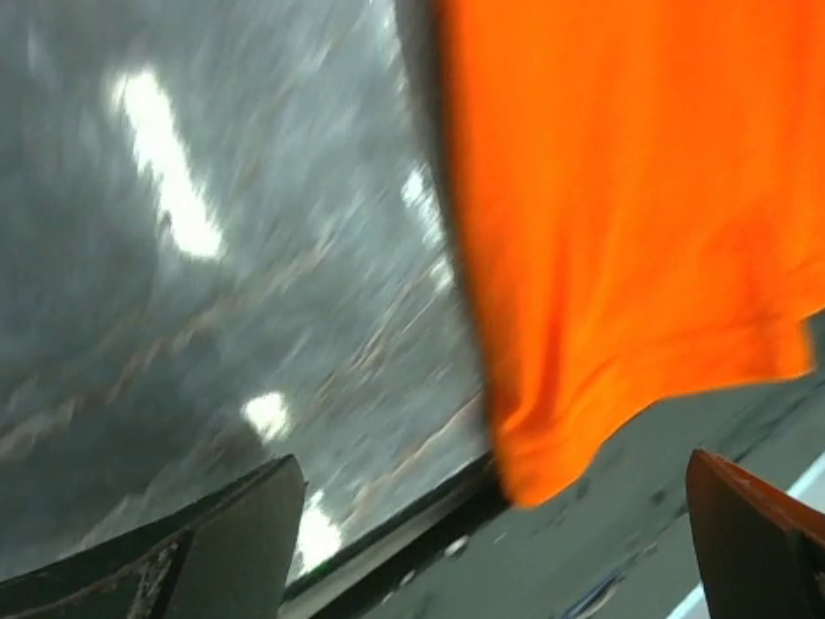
Operator: In order to align with the orange cloth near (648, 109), should the arm translate left or right? Answer in JSON.
Robot: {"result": "right"}
Operator: How much more forward travel do the fingers need to be level with the orange cloth (centimetres)? Answer in JSON.
Robot: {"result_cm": 9.7}
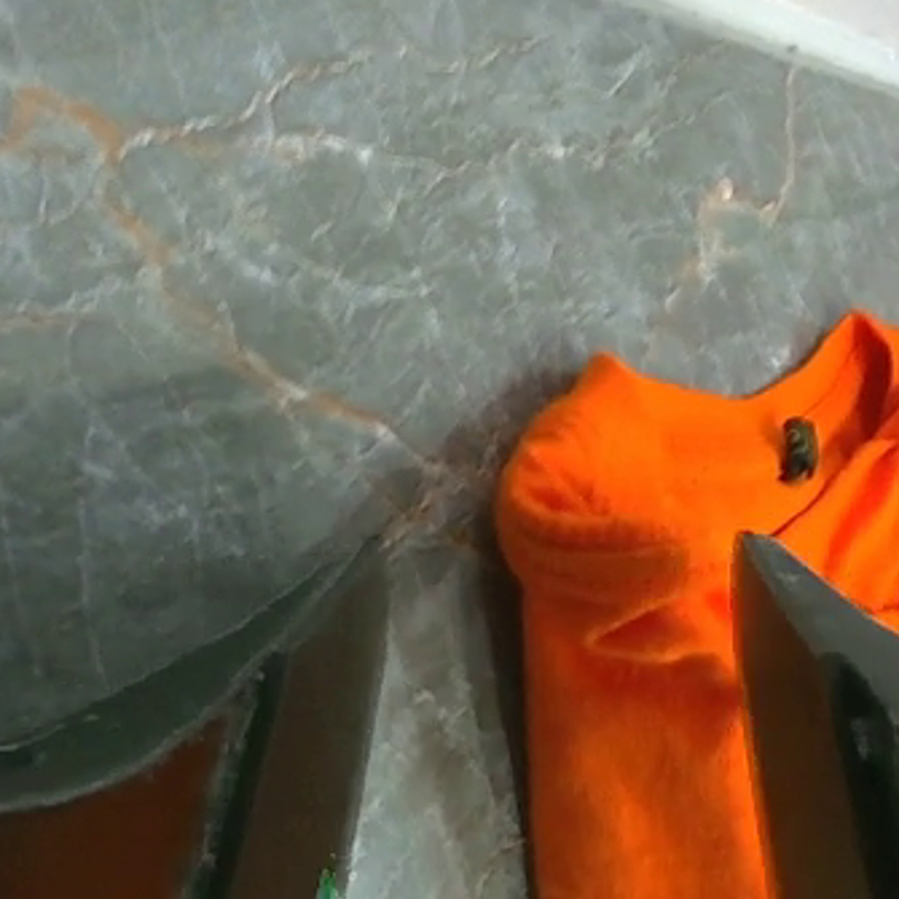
Operator: In order to align with the orange cloth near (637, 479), should the arm translate left or right? Answer in JSON.
Robot: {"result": "right"}
Operator: How much more forward travel do the fingers need to be level with the orange cloth (centimetres)? Answer in JSON.
Robot: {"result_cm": 3.2}
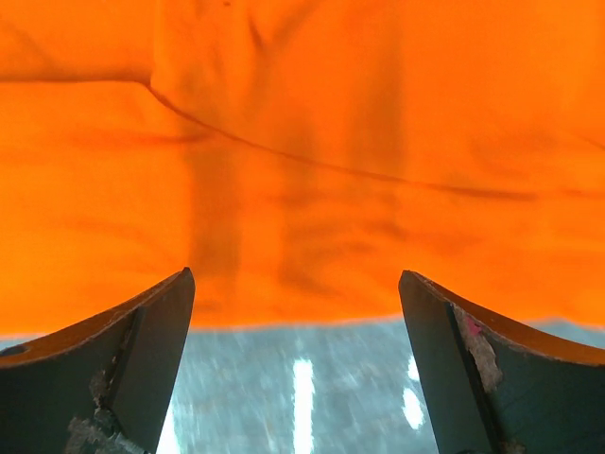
Operator: How much more forward travel do the fingers need to be level with the orange cloth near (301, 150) (centimetres)? Answer in JSON.
Robot: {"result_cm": 4.1}
